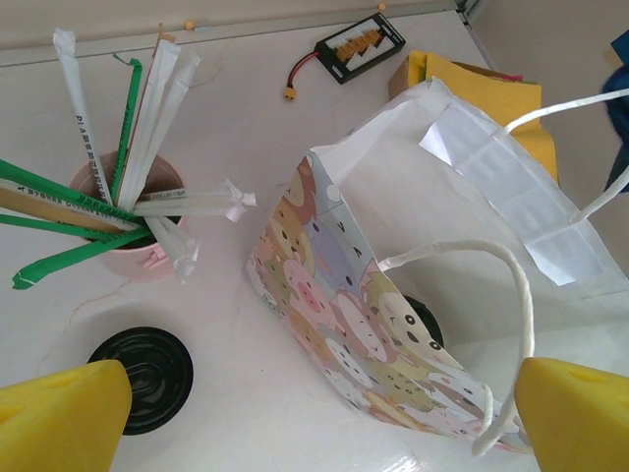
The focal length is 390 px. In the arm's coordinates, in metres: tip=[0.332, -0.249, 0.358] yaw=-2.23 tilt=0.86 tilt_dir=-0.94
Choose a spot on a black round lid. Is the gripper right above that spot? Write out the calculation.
Black round lid: pixel (155, 359)
Going straight down, the gripper lands at: (222, 384)
Offset right in the picture: about -0.066 m
Offset up in the picture: about 0.023 m
Picture right, in the arm's axes = (cos(yaw), sin(yaw)) = (cos(-2.23), sin(-2.23)) = (-0.612, -0.790)
Picture up, in the arm's axes = (-sin(yaw), cos(yaw)) = (0.790, -0.612)
Move = offset right * picture right + offset up * picture up = -0.066 * (-0.612, -0.790) + 0.023 * (0.790, -0.612) = (0.059, 0.038) m
New position = tip + move = (0.332, -0.249) + (0.059, 0.038) = (0.391, -0.211) m
Distance to move = sqrt(0.059^2 + 0.038^2) = 0.070 m
Lined up (within 0.02 m)? 0.070 >= 0.02, so no
